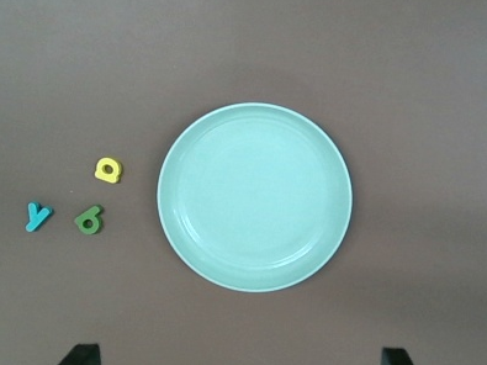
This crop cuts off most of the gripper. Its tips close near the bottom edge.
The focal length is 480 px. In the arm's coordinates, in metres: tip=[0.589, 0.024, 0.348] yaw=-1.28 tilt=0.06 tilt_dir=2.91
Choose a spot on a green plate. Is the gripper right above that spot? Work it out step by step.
Green plate: at (255, 196)
Where the gripper would land: (273, 185)
Offset right in the image ≈ -0.019 m
Offset up in the image ≈ -0.012 m
Image right, in the arm's axes = (cos(yaw), sin(yaw)) = (cos(-1.28), sin(-1.28)) = (0.287, -0.958)
Image up, in the arm's axes = (-sin(yaw), cos(yaw)) = (0.958, 0.287)
Move = offset right × image right + offset up × image up = -0.019 × (0.287, -0.958) + (-0.012) × (0.958, 0.287) = (-0.017, 0.015) m
Target = tip + move = (0.589, 0.024) + (-0.017, 0.015) = (0.572, 0.039) m
Distance to move = √((-0.017)² + 0.015²) = 0.023 m
Lined up (within 0.02 m)? 0.023 ≥ 0.02, so no
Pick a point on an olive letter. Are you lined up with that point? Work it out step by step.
Olive letter: at (89, 220)
Where the gripper would land: (273, 185)
Offset right in the image ≈ -0.201 m
Offset up in the image ≈ -0.036 m
Image right, in the arm's axes = (cos(yaw), sin(yaw)) = (cos(-1.28), sin(-1.28)) = (0.287, -0.958)
Image up, in the arm's axes = (-sin(yaw), cos(yaw)) = (0.958, 0.287)
Move = offset right × image right + offset up × image up = -0.201 × (0.287, -0.958) + (-0.036) × (0.958, 0.287) = (-0.092, 0.182) m
Target = tip + move = (0.589, 0.024) + (-0.092, 0.182) = (0.497, 0.206) m
Distance to move = √((-0.092)² + 0.182²) = 0.204 m
Lined up (within 0.02 m)? 0.204 ≥ 0.02, so no
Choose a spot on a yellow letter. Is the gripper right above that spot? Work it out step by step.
Yellow letter: at (107, 169)
Where the gripper would land: (273, 185)
Offset right in the image ≈ -0.177 m
Offset up in the image ≈ 0.019 m
Image right, in the arm's axes = (cos(yaw), sin(yaw)) = (cos(-1.28), sin(-1.28)) = (0.287, -0.958)
Image up, in the arm's axes = (-sin(yaw), cos(yaw)) = (0.958, 0.287)
Move = offset right × image right + offset up × image up = -0.177 × (0.287, -0.958) + 0.019 × (0.958, 0.287) = (-0.033, 0.175) m
Target = tip + move = (0.589, 0.024) + (-0.033, 0.175) = (0.556, 0.199) m
Distance to move = √((-0.033)² + 0.175²) = 0.178 m
Lined up (within 0.02 m)? 0.178 ≥ 0.02, so no
